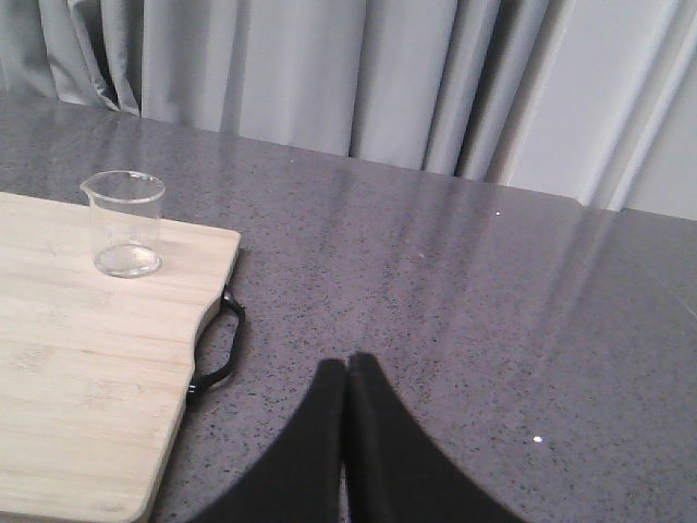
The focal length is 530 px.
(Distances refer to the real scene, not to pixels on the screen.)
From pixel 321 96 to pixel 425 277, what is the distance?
35.3 centimetres

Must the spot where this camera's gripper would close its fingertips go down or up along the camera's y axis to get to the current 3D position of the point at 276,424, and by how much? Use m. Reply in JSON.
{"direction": "down", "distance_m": 0.069}

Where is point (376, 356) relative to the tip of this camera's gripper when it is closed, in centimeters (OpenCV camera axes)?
(1.7, 4.5, 26.7)

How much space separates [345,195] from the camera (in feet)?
2.120

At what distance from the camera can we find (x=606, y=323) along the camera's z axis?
0.496m

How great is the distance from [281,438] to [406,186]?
2.134ft

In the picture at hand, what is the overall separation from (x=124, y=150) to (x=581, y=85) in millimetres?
598

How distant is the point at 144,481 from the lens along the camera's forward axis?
9.48 inches

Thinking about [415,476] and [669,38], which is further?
[669,38]

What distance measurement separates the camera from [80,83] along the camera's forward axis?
0.724m

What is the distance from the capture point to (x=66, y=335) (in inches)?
12.32

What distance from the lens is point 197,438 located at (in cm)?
29.1

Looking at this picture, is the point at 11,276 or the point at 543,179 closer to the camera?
the point at 11,276

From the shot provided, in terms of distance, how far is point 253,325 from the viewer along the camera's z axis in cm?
38.7

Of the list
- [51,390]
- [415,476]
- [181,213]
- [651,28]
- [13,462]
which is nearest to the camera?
[415,476]

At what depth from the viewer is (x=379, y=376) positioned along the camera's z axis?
0.337 ft

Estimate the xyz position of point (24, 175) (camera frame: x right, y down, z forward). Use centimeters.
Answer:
(-31.8, -7.2, 52.2)

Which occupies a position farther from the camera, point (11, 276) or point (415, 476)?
point (11, 276)

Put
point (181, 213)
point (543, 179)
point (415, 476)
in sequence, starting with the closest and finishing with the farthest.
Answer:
point (415, 476) < point (181, 213) < point (543, 179)

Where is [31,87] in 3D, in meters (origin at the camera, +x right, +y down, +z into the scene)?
(-0.433, -0.218, 0.725)

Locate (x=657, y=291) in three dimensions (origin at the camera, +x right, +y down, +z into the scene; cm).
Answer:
(32.8, 4.5, 57.8)

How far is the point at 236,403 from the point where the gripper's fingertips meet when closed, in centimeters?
22.1

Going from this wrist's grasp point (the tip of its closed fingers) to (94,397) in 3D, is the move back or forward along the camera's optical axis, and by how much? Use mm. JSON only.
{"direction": "forward", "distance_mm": 160}

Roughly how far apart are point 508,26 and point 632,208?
0.338 meters

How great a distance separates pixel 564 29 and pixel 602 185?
23.2cm

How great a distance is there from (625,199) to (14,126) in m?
0.825

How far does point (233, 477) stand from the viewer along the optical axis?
27.4 cm
